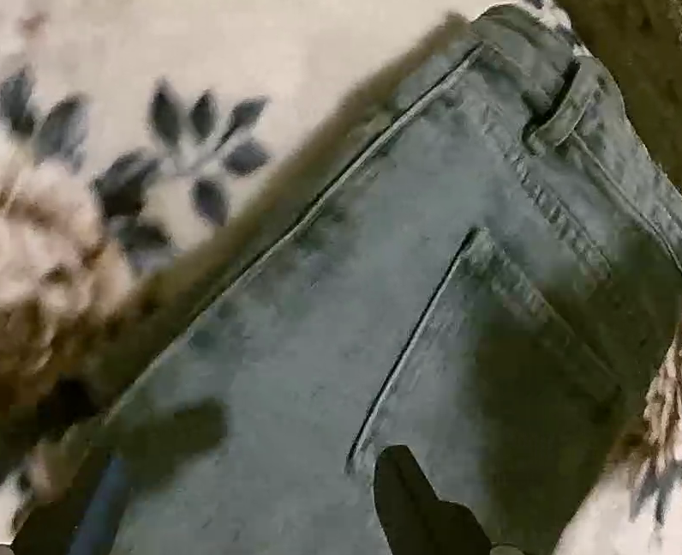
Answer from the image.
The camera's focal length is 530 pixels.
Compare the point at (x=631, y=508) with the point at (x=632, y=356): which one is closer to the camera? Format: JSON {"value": "point at (x=632, y=356)"}
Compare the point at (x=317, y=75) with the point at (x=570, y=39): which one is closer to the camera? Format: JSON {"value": "point at (x=317, y=75)"}
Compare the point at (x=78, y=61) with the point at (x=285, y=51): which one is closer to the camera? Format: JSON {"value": "point at (x=78, y=61)"}
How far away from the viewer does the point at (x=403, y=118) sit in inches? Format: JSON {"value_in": 7.2}
